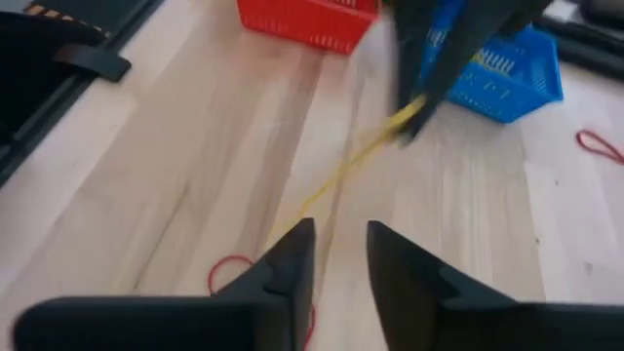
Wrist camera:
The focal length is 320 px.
in-plane offset from the gripper's centerline to the blue basket at column 508, row 84: right by 179 mm, then up by 33 mm
the blue basket at column 508, row 84 along-axis offset from the fingertips: 225 mm
the red basket at column 326, row 23 camera depth: 323 mm
